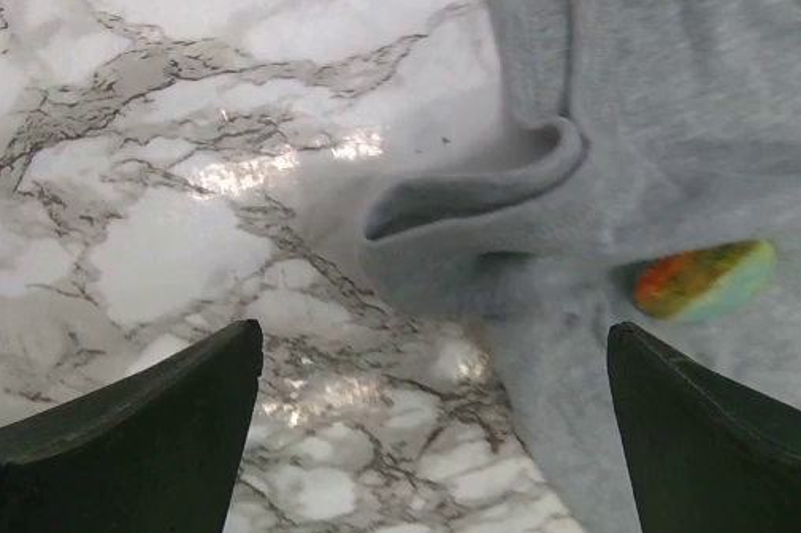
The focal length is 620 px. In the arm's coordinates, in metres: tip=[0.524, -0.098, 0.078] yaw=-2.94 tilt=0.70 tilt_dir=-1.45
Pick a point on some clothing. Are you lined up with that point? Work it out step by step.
Clothing: pixel (732, 43)
Going straight down, the gripper lands at: (429, 298)
Offset right in the image ≈ 0.097 m
Offset up in the image ≈ 0.076 m
Image right, in the arm's axes = (cos(yaw), sin(yaw)) = (cos(-2.94), sin(-2.94)) = (-0.980, -0.200)
Image up, in the arm's axes = (-sin(yaw), cos(yaw)) = (0.200, -0.980)
Move = offset right * image right + offset up * image up = 0.097 * (-0.980, -0.200) + 0.076 * (0.200, -0.980) = (-0.080, -0.094) m
New position = tip + move = (0.524, -0.098) + (-0.080, -0.094) = (0.444, -0.192) m
Distance to move = sqrt((-0.080)^2 + (-0.094)^2) = 0.123 m
Lined up (within 0.02 m)? 0.123 >= 0.02, so no
